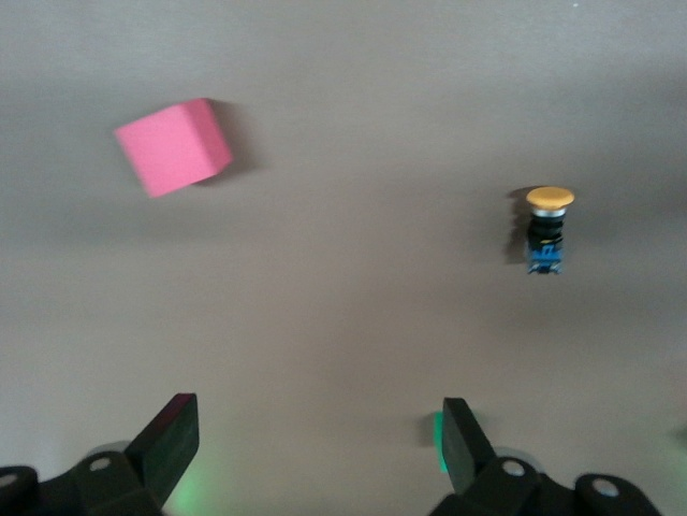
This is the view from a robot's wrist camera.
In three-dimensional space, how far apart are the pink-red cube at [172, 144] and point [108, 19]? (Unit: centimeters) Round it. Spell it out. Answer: twelve centimetres
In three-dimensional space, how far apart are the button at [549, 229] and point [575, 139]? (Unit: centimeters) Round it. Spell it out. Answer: nine centimetres
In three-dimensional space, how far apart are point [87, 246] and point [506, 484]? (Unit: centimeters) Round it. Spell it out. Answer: forty-six centimetres
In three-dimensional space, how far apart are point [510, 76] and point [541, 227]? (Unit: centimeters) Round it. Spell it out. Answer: fourteen centimetres
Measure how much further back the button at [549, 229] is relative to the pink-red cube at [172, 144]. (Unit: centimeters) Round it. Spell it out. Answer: six centimetres
